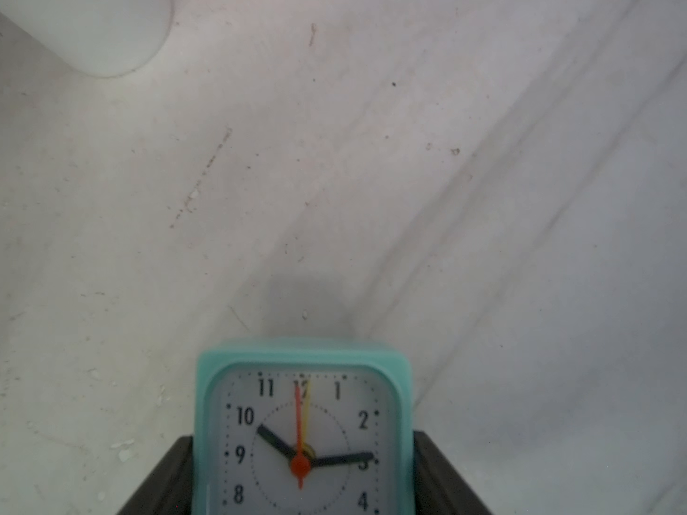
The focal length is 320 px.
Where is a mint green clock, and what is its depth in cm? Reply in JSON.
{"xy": [302, 412], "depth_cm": 8.4}
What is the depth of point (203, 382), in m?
0.085
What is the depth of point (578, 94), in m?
0.147
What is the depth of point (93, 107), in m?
0.167
